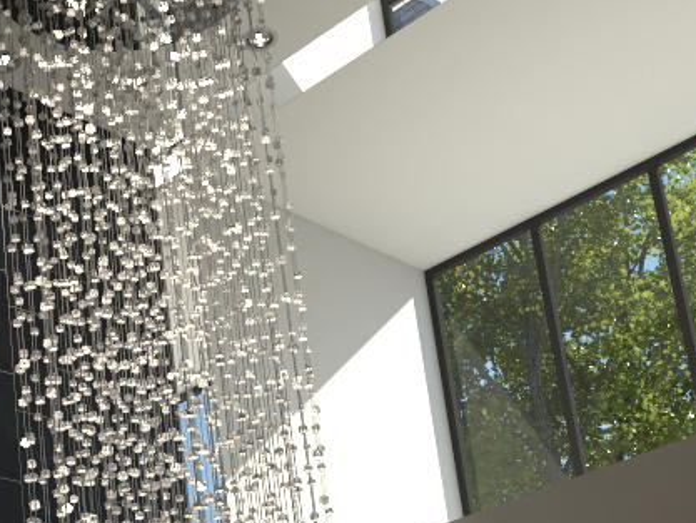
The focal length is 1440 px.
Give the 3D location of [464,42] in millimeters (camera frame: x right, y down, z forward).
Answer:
(606, -1120, 8088)

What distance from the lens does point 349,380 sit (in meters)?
9.15

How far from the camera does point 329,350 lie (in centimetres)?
911

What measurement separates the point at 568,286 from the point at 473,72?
6.13 feet

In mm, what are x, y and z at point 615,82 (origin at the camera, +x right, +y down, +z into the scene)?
(1495, -967, 8647)

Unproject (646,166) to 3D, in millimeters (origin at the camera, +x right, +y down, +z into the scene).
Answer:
(1850, -555, 9445)

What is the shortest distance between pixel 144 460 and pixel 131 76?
160 cm

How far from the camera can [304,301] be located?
9.10 meters

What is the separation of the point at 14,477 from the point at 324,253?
3322 mm

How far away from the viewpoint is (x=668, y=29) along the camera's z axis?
27.1ft

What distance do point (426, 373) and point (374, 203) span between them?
1.25m

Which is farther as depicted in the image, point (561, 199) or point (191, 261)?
point (561, 199)

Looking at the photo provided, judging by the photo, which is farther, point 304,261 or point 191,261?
point 304,261

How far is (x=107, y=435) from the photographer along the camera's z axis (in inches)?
232

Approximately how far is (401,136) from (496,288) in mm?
1625

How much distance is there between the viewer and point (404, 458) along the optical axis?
9283mm

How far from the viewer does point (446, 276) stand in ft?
33.7

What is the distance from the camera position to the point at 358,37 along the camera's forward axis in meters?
7.90

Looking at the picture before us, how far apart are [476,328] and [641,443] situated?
1.55 metres

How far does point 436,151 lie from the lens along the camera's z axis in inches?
354
